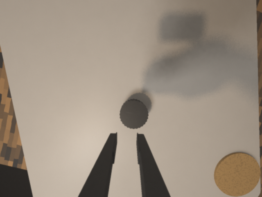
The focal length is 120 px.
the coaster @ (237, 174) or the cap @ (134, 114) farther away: the coaster
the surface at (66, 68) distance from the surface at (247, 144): 0.36 m
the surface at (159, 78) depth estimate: 0.21 m
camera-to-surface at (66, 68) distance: 0.20 m
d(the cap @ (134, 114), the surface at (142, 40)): 0.13 m
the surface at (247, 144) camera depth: 0.22 m
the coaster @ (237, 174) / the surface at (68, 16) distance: 0.42 m
